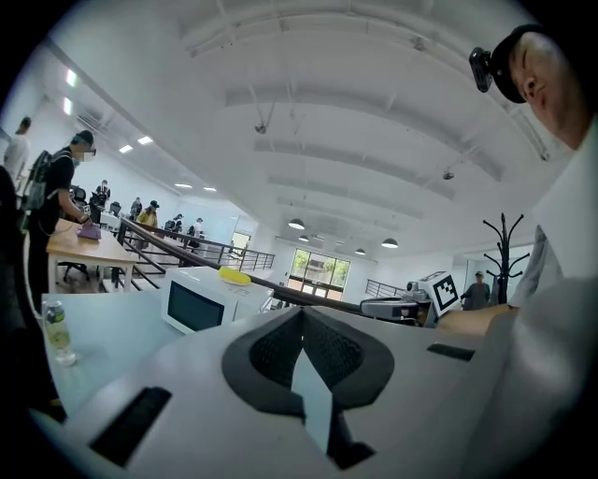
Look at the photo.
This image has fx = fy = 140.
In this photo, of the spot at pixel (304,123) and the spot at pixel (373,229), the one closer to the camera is the spot at pixel (304,123).
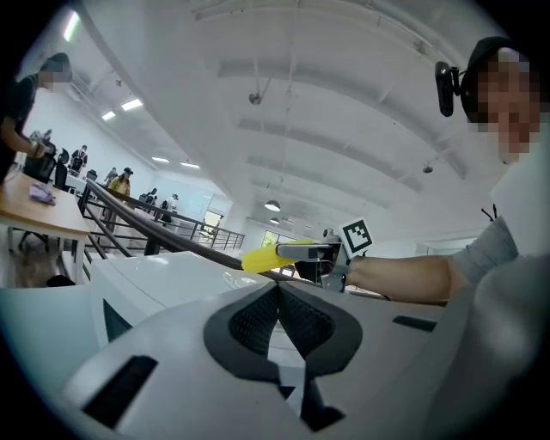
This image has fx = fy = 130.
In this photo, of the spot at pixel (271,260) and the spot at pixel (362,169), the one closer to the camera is the spot at pixel (271,260).
